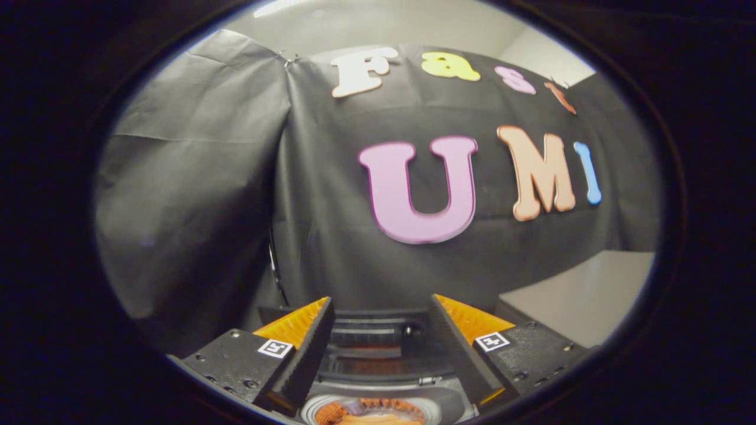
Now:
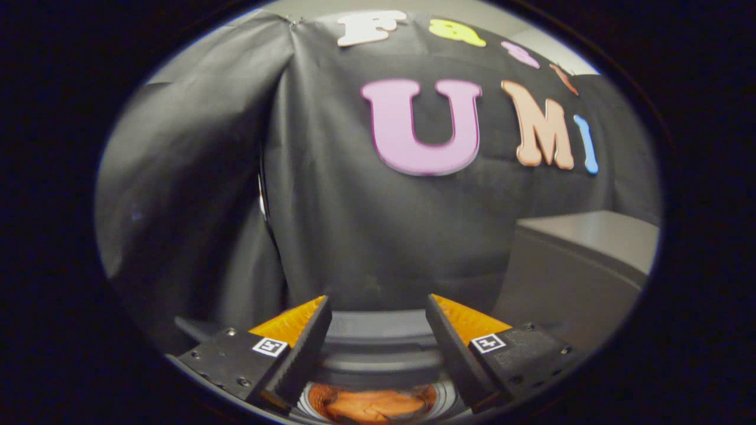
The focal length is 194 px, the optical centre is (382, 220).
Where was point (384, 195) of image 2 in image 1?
[385, 263]
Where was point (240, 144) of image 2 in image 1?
[245, 218]
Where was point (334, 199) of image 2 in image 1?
[340, 267]
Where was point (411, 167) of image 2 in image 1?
[410, 237]
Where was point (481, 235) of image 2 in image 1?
[478, 291]
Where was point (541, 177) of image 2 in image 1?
[540, 225]
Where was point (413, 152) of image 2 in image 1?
[411, 223]
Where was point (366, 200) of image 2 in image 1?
[369, 268]
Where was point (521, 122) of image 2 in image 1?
[518, 173]
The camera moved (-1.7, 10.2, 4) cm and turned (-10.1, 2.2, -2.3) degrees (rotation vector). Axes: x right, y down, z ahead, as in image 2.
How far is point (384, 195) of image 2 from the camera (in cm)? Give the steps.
In image 1: (385, 263)
Lens distortion: too large to triangulate
Depth by eye ~ 42.9 cm
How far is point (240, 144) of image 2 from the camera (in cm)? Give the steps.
In image 1: (245, 218)
Lens distortion: too large to triangulate
Depth by eye ~ 28.3 cm
